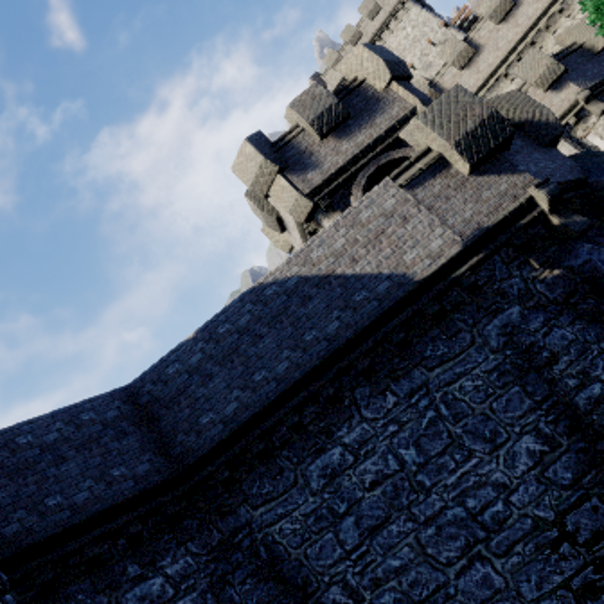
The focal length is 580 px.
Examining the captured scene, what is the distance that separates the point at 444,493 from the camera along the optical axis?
12.6 meters

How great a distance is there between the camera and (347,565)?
12407mm

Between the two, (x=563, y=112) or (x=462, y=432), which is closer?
(x=462, y=432)

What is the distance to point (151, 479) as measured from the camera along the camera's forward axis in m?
12.5

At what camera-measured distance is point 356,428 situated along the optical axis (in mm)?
13291

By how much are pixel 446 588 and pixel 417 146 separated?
10051 mm

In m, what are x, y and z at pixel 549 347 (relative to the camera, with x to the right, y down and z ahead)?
(4.87, 0.89, 12.95)

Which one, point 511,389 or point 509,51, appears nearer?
point 511,389

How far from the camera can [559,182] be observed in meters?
14.7

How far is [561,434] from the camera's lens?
41.8 ft

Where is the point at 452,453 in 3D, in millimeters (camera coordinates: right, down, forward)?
(2967, 3115, 12881)

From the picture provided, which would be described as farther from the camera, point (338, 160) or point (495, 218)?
point (338, 160)

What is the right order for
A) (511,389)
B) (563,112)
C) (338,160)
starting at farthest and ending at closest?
(563,112), (338,160), (511,389)

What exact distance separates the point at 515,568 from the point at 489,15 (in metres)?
32.7

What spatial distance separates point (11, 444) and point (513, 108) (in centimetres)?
1544

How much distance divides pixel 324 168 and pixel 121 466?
12152 mm

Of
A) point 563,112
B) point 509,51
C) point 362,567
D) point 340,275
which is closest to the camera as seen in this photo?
point 362,567

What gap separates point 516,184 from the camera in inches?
561

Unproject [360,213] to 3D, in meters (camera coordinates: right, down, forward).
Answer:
(1.32, -2.20, 14.49)

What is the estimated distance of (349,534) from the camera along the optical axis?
1260cm

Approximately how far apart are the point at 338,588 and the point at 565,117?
26.4 meters

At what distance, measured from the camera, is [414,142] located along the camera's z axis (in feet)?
50.4

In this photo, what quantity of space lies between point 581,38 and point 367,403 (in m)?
27.0
